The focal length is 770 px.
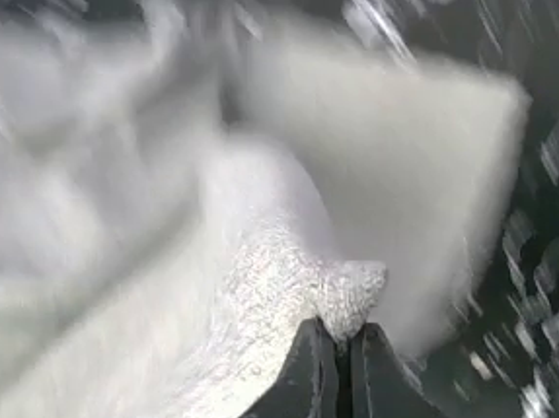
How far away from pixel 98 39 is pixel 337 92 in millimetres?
194

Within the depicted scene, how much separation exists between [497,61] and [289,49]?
13.7 centimetres

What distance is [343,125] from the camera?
0.479 metres

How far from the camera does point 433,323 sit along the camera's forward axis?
438 millimetres

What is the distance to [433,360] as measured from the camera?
43.4 cm

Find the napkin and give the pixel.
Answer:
[16, 286]

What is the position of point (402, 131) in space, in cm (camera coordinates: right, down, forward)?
(7.6, -4.7, 46.5)

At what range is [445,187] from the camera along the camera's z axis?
1.471 feet

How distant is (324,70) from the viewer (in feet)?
1.622

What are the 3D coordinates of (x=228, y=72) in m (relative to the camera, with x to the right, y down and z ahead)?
(-0.033, -0.090, 0.517)

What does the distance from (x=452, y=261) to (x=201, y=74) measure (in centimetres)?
20.9

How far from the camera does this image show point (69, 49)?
1.867ft

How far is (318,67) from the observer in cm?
49.6

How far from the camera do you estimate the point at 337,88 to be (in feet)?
1.599

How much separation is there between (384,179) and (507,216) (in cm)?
7.7
